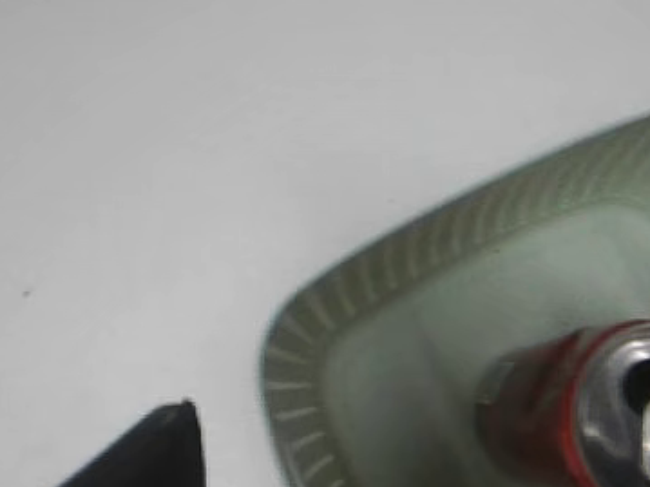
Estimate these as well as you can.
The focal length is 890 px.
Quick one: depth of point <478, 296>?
about 14.9 in
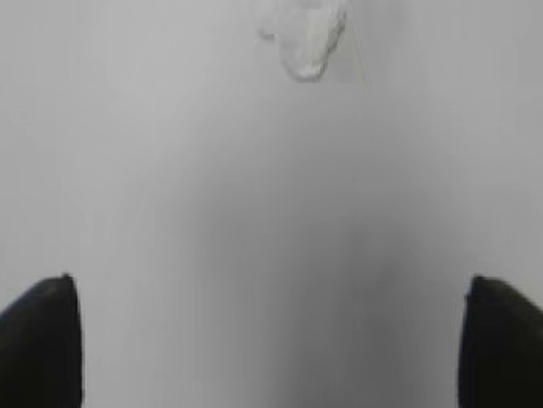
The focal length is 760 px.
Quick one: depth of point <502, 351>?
about 4.2 in
